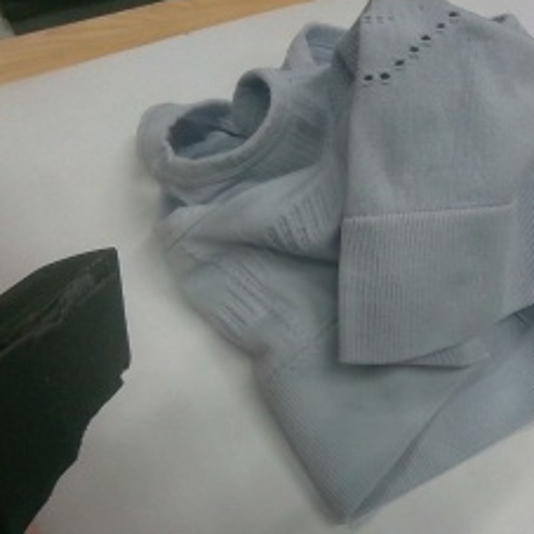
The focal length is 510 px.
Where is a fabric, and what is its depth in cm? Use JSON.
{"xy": [410, 198], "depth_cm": 18.7}
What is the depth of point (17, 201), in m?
0.269
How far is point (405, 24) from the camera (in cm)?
17.8
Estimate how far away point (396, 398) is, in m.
0.215
